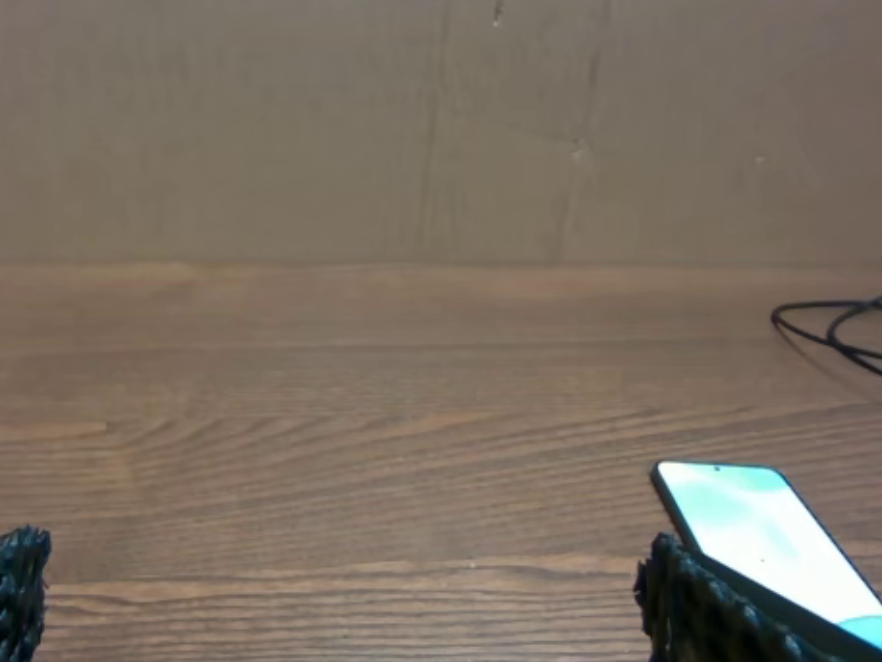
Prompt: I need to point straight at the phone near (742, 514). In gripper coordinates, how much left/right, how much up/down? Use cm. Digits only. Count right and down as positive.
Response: (20.8, 15.4)

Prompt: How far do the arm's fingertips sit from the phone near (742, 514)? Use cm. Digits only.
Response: 32.2

